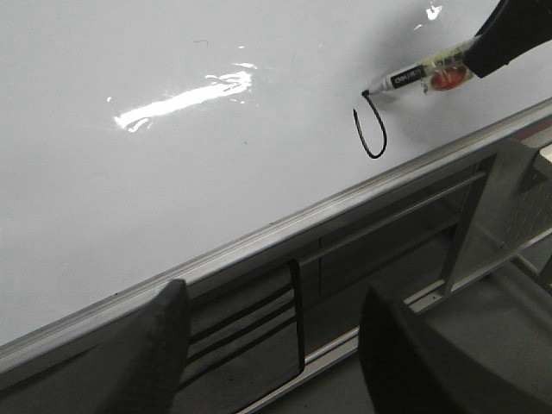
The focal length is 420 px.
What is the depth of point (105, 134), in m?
0.31
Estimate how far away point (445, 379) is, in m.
0.07
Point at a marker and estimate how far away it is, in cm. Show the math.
Pixel: (442, 71)
Opposite edges: (422, 60), (434, 89)
Size in the image = sqrt((434 - 422)^2 + (89 - 60)^2) = 31 px
Real size ≈ 2.6 cm
Depth = focal length * real size / size in the image = 420 * 2.6 / 31 = 35.2 cm
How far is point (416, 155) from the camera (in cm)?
42.0
